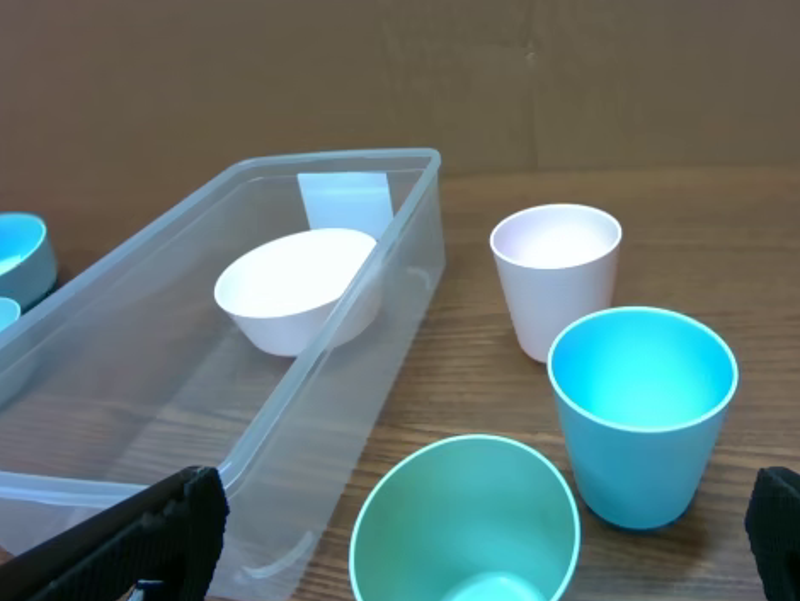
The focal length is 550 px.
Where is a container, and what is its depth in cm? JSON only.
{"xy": [145, 417], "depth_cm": 36.5}
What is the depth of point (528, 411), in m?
0.330
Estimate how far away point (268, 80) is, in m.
0.623
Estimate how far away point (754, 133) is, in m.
0.548
